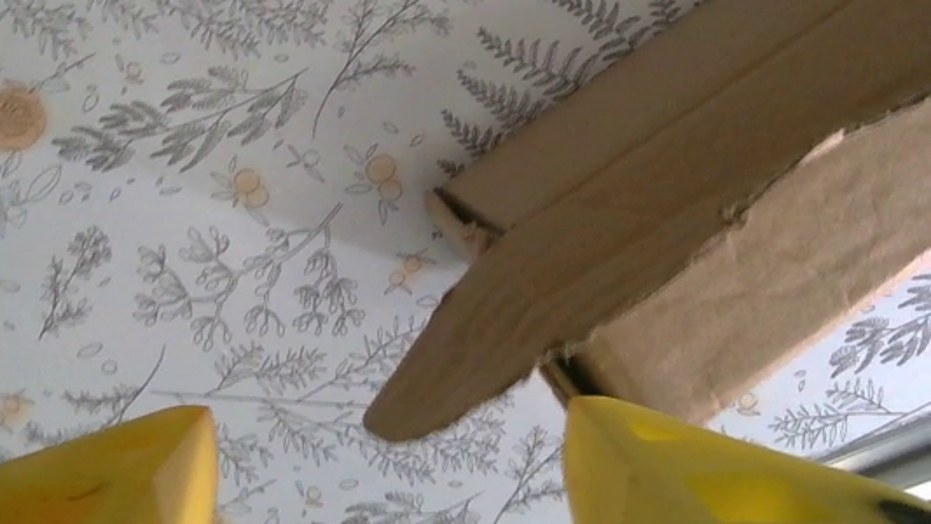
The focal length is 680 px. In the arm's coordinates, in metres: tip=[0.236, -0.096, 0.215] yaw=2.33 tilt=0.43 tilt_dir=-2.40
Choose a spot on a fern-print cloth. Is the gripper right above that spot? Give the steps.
Fern-print cloth: pixel (165, 32)
Where the gripper would land: (382, 253)
Gap right in the picture ≈ -0.091 m
Gap up in the picture ≈ 0.096 m
Picture right, in the arm's axes = (cos(yaw), sin(yaw)) = (cos(2.33), sin(2.33)) = (-0.688, 0.725)
Picture up, in the arm's axes = (-sin(yaw), cos(yaw)) = (-0.725, -0.688)
Move = gap right × picture right + gap up × picture up = -0.091 × (-0.688, 0.725) + 0.096 × (-0.725, -0.688) = (-0.007, -0.132) m
Goal = tip + move = (0.236, -0.096) + (-0.007, -0.132) = (0.229, -0.228) m
Length of the move = √((-0.007)² + (-0.132)²) = 0.132 m
Lined up (within 0.02 m)? 0.132 ≥ 0.02, so no
